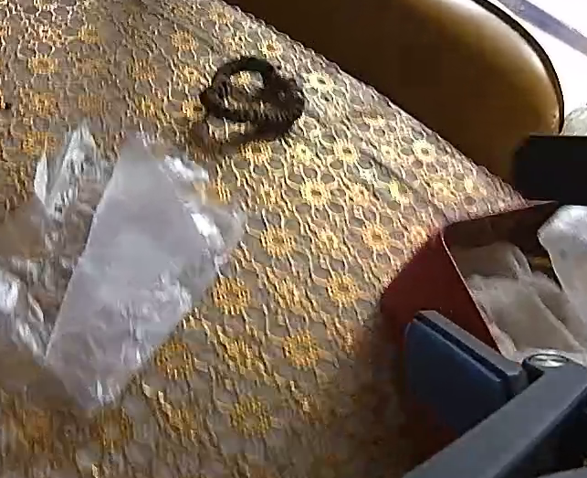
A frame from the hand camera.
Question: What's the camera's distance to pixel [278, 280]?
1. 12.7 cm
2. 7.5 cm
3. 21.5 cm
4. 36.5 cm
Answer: 4

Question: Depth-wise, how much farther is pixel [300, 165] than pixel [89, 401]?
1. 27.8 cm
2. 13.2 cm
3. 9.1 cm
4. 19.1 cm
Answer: 2

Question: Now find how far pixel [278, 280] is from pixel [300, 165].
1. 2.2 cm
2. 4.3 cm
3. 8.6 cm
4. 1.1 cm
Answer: 3

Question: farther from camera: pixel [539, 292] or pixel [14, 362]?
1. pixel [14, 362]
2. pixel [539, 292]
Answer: 2

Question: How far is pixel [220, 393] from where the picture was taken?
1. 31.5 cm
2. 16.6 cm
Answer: 1

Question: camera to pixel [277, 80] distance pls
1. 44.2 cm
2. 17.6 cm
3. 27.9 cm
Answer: 1

